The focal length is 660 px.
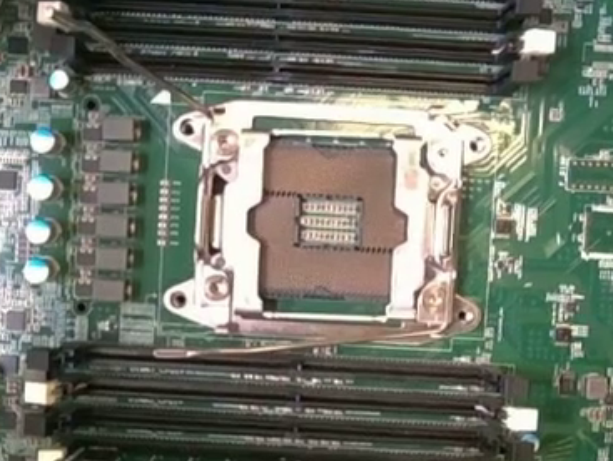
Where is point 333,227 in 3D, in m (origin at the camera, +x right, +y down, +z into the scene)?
(0.009, -0.001, 0.217)

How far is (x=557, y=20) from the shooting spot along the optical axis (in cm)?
22.2

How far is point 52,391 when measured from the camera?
196mm

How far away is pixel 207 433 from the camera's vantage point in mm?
212

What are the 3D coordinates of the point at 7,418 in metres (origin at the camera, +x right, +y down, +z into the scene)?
(-0.099, 0.062, 0.210)

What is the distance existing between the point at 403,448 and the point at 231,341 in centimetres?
6.6

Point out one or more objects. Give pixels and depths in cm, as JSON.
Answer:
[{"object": "ram", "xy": [279, 455], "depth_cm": 20.9}, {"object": "socket", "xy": [323, 217], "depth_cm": 21.6}]

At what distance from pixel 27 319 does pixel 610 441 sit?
0.650 ft

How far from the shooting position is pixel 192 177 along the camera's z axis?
21.6cm

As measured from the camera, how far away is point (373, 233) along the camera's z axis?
0.22 meters

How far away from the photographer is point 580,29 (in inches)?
8.74

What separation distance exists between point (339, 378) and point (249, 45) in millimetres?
112

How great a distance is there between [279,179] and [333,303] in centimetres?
4.4

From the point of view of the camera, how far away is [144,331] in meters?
0.21

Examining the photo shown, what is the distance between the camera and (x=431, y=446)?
0.21m
